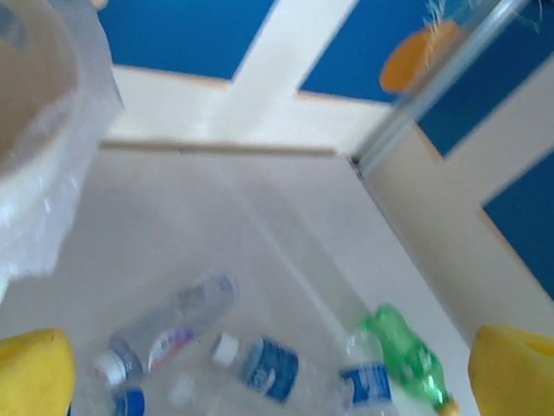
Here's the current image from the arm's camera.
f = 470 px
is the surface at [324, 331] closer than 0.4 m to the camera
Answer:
No.
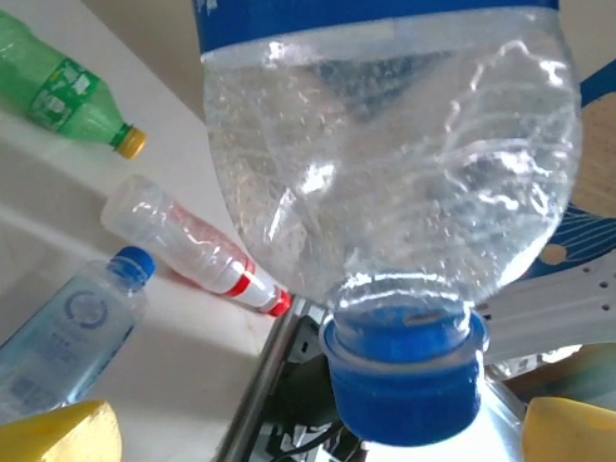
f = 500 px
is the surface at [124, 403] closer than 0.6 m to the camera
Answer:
Yes.
